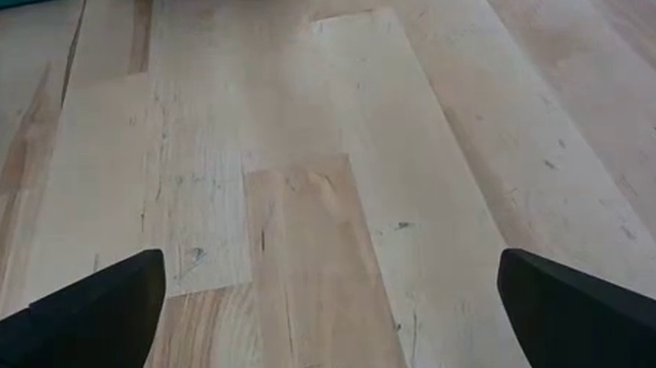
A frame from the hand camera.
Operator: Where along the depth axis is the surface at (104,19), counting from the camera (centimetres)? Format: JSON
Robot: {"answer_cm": 27}
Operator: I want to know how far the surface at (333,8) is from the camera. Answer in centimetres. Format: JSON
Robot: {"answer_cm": 25}
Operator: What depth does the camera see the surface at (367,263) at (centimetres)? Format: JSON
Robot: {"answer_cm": 17}
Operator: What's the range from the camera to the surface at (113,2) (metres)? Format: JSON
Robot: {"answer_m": 0.28}
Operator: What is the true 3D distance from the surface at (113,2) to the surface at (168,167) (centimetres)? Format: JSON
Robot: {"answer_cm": 15}
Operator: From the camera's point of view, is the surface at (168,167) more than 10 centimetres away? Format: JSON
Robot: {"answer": true}
